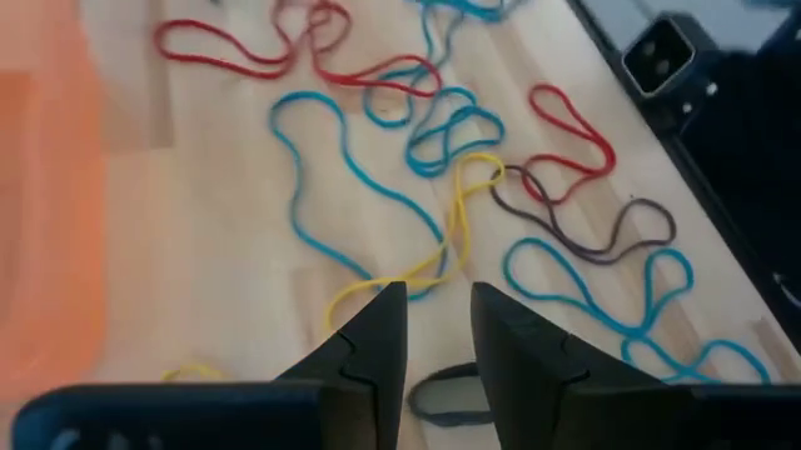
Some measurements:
sensor-to-orange bin at 51,144 distance (cm) ... 19.4
the orange bin at 51,144 sideways correction (cm) ... 18.1 left
